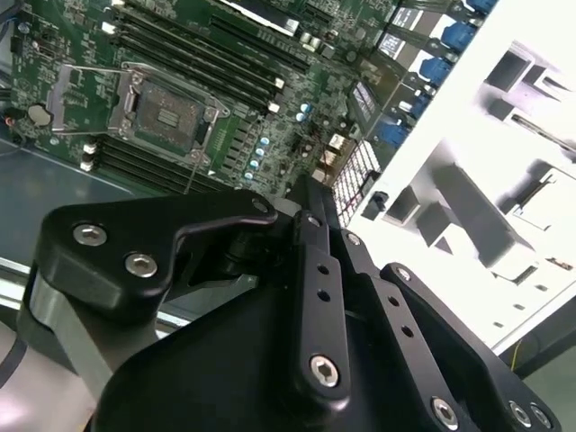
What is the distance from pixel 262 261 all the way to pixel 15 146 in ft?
1.202

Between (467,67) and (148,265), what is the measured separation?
16.9cm

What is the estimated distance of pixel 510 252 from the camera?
0.253m

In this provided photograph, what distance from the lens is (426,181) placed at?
1.247 feet

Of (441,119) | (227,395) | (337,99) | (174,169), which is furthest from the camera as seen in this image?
(174,169)

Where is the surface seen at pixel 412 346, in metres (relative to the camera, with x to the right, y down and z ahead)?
(0.028, 0.029, 0.078)

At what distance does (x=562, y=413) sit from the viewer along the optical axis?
1.707 m

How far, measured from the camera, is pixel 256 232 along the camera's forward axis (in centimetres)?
10.8

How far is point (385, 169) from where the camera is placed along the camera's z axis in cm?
19.6

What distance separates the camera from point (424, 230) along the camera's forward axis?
1.295 feet

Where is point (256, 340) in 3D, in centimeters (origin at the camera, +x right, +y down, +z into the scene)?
(-0.6, 2.6, 7.2)

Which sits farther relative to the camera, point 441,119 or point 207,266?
point 441,119

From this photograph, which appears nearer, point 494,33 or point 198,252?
point 198,252

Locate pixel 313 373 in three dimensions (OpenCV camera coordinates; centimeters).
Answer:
(0.5, 2.8, 6.1)

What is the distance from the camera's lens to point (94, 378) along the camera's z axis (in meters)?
0.064

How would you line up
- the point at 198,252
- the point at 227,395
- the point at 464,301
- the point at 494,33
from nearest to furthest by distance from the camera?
1. the point at 227,395
2. the point at 198,252
3. the point at 494,33
4. the point at 464,301

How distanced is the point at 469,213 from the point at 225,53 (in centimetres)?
25.7

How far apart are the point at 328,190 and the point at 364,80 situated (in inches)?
6.73

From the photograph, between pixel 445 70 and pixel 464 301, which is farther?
pixel 464 301

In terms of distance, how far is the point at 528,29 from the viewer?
0.301m

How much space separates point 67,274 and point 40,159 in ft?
1.180

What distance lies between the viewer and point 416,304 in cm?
10.6

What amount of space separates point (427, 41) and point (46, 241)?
0.219 m
